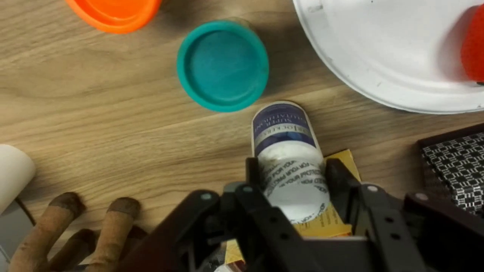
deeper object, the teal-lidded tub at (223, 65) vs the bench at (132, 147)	The bench
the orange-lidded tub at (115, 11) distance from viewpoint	14 cm
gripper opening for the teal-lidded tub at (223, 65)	5 cm
